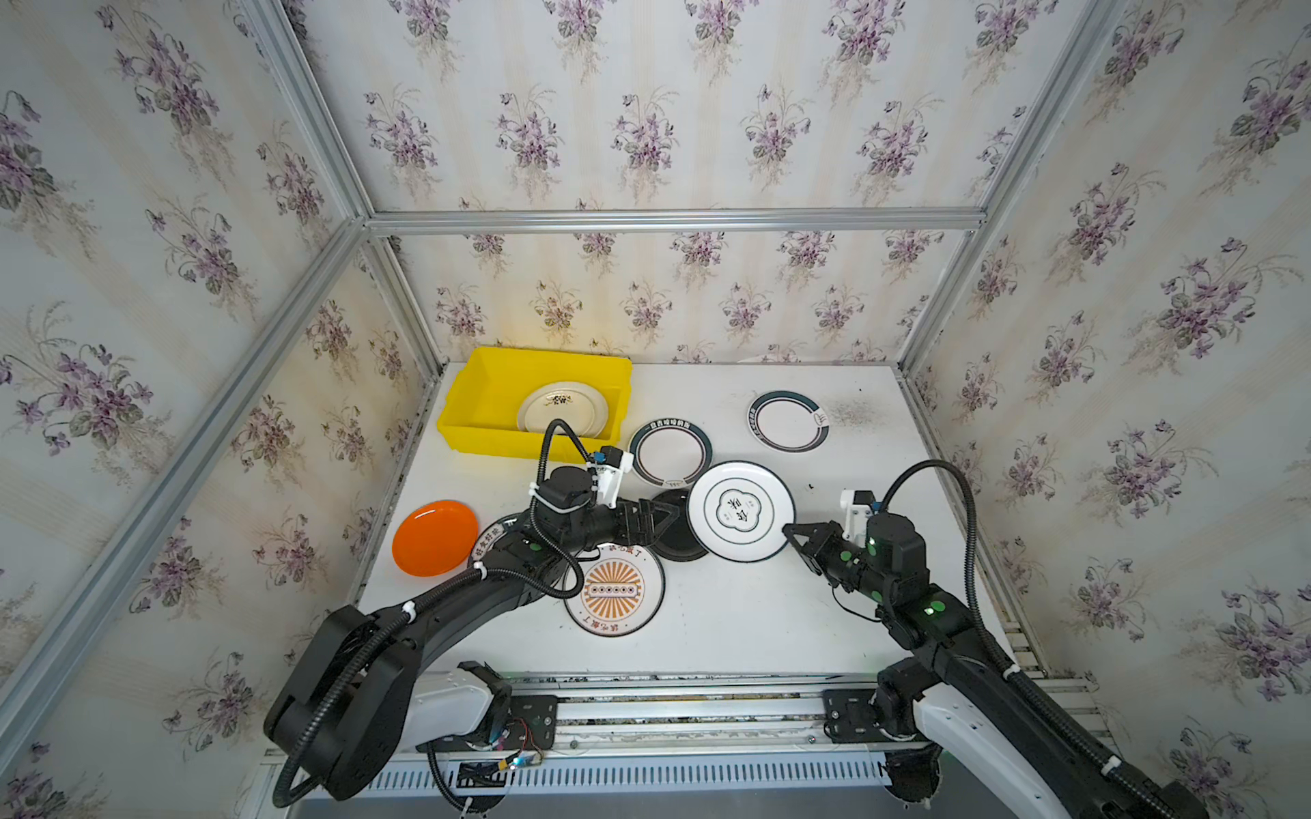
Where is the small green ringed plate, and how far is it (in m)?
(787, 421), 1.132 m
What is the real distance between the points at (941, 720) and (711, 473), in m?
0.447
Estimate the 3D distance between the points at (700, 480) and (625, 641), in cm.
28.7
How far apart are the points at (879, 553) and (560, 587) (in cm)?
52.2
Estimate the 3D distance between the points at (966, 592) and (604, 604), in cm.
54.0
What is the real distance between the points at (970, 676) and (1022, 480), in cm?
54.9
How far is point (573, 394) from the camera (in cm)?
114.4
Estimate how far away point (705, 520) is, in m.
0.828
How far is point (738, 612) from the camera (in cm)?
85.1
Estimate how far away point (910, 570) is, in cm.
61.1
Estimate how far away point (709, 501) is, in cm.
84.5
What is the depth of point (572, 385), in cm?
114.6
